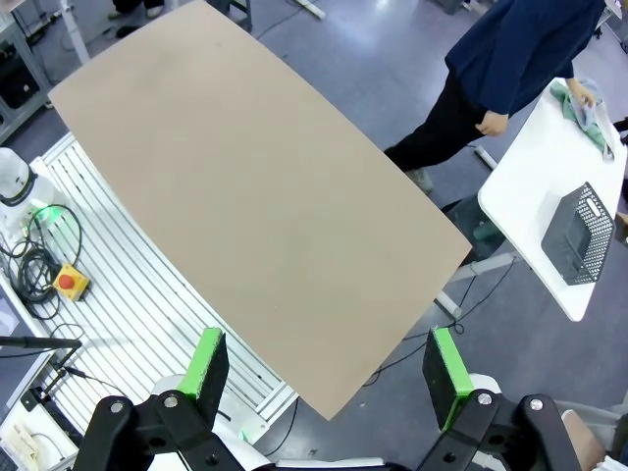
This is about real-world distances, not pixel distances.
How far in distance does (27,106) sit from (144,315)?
1807mm

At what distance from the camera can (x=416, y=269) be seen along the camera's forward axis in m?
0.874

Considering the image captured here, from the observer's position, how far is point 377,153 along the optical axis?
937 mm

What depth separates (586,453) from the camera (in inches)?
37.94

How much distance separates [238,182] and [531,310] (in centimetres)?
200.4

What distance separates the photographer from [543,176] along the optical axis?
3.537 ft

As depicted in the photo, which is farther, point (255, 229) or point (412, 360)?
point (412, 360)

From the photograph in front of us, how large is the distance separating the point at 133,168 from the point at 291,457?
1440 mm

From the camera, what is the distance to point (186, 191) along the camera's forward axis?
0.802 m

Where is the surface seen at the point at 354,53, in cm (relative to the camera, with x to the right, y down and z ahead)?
(26.7, -129.5, 218.5)

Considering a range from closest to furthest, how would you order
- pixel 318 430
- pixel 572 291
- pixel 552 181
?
pixel 572 291
pixel 552 181
pixel 318 430

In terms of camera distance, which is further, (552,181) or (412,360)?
(412,360)

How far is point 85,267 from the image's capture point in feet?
2.730

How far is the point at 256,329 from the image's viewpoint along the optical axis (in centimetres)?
75.9

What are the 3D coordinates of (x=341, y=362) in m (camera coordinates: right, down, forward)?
(0.060, 0.271, 0.779)

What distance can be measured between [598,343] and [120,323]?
9.818 feet

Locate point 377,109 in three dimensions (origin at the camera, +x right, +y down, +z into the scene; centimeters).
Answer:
(38.2, -83.1, 208.4)

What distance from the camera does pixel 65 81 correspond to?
79.9 centimetres

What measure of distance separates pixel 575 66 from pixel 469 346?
3.634 meters

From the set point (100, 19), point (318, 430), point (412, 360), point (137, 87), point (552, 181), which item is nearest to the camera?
point (137, 87)

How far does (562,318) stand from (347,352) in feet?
6.717

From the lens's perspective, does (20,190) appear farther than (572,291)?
No

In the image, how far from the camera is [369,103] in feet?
6.842
